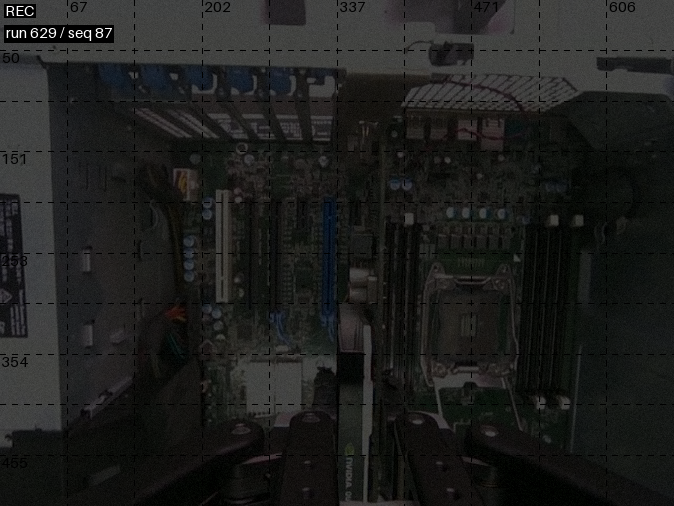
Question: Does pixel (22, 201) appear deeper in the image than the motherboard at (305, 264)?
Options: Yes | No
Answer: No

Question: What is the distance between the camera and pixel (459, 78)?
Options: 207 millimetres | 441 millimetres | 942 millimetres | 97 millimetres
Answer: 207 millimetres

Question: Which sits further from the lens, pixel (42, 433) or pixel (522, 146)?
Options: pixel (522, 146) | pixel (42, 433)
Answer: pixel (522, 146)

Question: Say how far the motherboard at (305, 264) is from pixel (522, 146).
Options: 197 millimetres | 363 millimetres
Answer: 197 millimetres

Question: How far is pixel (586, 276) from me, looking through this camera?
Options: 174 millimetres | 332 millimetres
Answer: 332 millimetres

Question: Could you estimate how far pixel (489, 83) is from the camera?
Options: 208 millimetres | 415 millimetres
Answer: 208 millimetres

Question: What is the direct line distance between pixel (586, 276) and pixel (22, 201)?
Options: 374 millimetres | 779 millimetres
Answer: 374 millimetres

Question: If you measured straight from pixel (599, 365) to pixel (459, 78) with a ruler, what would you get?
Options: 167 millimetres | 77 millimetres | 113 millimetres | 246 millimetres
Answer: 246 millimetres

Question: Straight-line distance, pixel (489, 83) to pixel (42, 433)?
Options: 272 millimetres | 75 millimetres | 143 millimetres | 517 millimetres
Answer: 272 millimetres

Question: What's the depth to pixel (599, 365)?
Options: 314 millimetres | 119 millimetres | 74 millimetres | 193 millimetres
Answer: 314 millimetres

